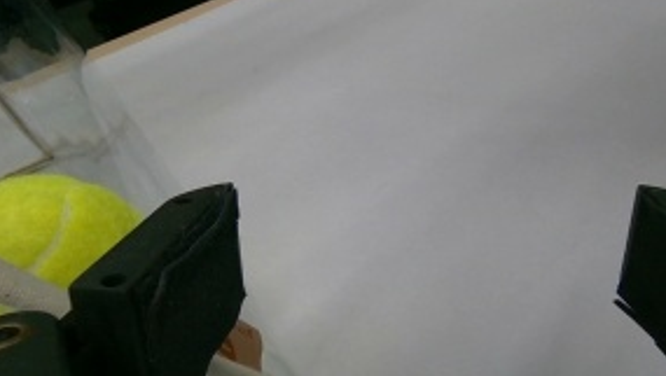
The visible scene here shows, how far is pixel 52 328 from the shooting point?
0.223 feet

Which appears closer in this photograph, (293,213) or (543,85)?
(293,213)

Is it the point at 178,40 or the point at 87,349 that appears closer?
the point at 87,349

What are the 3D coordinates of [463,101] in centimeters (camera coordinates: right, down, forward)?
(7.2, -4.7, 27.2)

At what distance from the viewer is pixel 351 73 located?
322 mm

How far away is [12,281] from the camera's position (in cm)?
8.1

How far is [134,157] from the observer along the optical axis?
28.9cm

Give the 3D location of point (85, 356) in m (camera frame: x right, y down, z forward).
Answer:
(-0.032, 0.022, 0.069)

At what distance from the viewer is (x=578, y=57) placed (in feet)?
0.946

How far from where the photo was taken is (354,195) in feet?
0.748

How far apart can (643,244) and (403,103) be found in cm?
20.6

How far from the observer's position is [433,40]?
13.40 inches

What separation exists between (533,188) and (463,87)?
96mm

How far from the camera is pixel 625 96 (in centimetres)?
24.7

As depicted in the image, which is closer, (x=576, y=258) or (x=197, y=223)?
(x=197, y=223)

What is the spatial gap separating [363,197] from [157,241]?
0.495ft

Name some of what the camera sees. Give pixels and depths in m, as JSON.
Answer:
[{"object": "bagged ball", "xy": [5, 239], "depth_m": 0.138}]

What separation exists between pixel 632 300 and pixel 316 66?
0.278 meters
